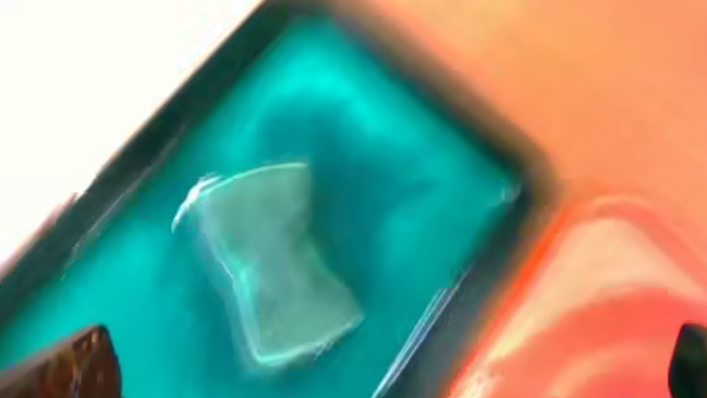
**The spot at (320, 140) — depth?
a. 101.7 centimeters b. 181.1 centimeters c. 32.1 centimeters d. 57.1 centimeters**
c.

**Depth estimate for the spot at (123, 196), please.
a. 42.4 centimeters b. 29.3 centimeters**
b.

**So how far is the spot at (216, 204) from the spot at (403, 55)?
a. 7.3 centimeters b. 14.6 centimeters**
b.

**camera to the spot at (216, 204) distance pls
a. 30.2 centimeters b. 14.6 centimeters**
a.

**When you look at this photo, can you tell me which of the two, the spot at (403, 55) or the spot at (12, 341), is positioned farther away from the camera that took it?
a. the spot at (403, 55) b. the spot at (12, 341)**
a.

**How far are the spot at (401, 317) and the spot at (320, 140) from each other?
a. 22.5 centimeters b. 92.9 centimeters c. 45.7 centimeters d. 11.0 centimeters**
d.

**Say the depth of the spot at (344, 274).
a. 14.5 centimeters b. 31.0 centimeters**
b.

